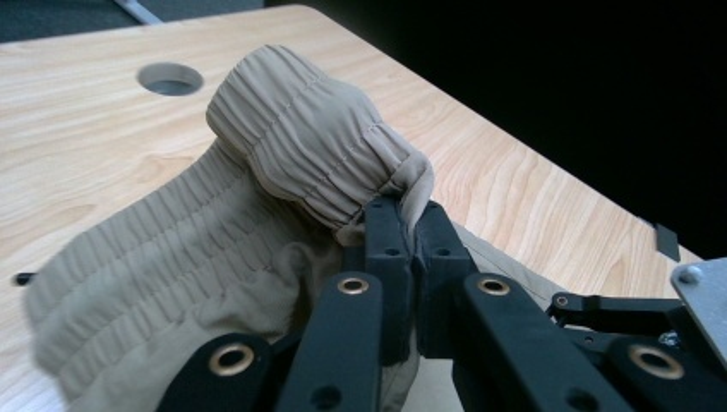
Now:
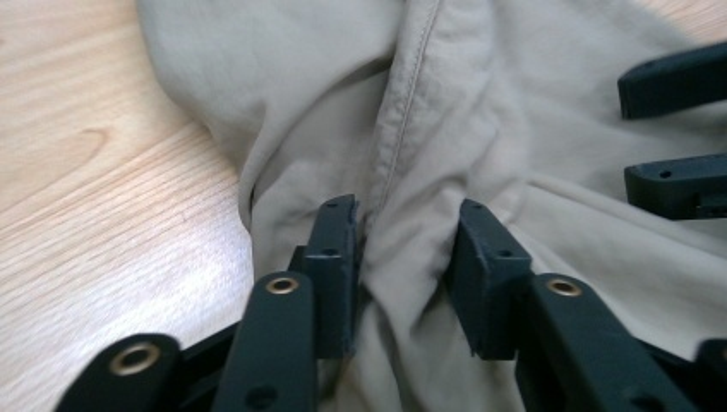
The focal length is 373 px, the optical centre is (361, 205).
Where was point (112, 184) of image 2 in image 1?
out of view
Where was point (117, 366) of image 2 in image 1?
on the gripper
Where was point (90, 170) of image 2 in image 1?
out of view
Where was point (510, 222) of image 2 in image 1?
out of view
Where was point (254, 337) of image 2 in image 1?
on the gripper
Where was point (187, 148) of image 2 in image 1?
out of view
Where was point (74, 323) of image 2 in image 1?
out of view
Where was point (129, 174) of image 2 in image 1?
out of view
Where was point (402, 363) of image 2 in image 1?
out of view
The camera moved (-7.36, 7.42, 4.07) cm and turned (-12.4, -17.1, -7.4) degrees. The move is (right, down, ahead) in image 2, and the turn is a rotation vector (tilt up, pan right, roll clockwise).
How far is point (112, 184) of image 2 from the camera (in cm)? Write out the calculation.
Same point in image 1: out of view, so can't triangulate
Estimated depth ≈ 12.5 cm
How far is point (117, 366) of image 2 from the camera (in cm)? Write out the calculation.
Same point in image 1: it moves with the camera, so can't triangulate
Estimated depth ≈ 5.5 cm
